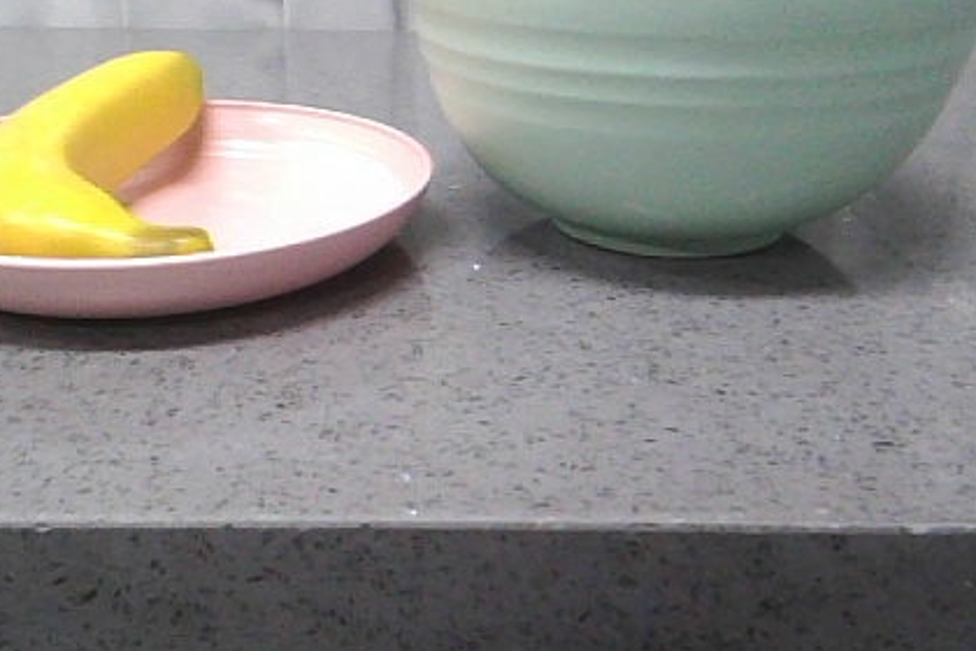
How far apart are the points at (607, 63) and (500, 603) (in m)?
0.16
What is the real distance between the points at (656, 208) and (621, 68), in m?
0.05
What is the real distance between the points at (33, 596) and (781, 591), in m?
0.17
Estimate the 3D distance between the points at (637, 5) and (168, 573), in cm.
19.3
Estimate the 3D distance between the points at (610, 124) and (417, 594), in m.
0.15
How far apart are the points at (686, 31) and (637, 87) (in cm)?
2.1
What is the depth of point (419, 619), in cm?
26.1
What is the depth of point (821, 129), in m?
0.33
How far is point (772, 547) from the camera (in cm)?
25.3
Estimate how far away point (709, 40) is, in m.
0.31
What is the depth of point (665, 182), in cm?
34.2
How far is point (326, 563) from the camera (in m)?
0.26
